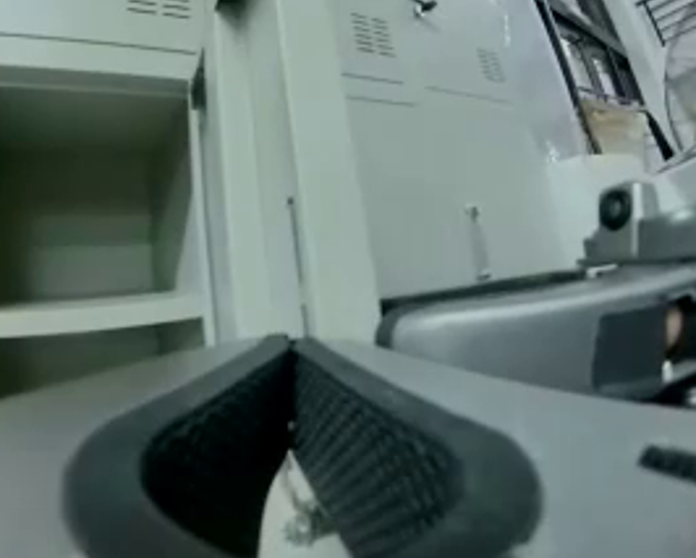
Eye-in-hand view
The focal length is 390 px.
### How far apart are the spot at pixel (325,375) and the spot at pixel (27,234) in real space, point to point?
27 inches.

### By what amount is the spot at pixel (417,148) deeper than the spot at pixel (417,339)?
15 inches.

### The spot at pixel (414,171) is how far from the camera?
19 inches.

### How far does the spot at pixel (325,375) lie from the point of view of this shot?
4 inches.

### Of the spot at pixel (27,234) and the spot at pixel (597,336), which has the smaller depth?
The spot at pixel (597,336).

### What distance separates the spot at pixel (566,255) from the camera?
28 inches.

